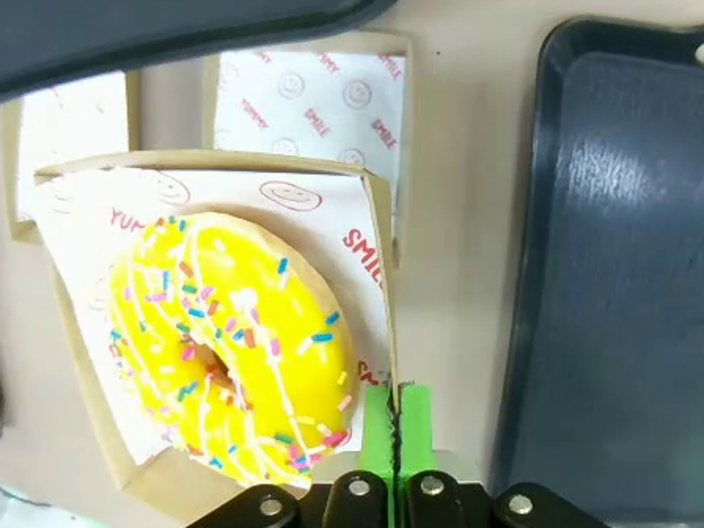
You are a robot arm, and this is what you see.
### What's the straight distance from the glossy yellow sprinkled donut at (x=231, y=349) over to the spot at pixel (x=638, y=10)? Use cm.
31.1 cm.

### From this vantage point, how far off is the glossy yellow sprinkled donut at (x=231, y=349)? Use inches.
6.2 in.

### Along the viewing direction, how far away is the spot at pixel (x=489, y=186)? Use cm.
35.2 cm.

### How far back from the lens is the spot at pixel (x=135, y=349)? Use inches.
6.9 in.

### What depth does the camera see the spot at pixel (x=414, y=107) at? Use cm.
34.8 cm.

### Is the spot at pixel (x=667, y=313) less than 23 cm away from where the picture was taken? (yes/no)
No.

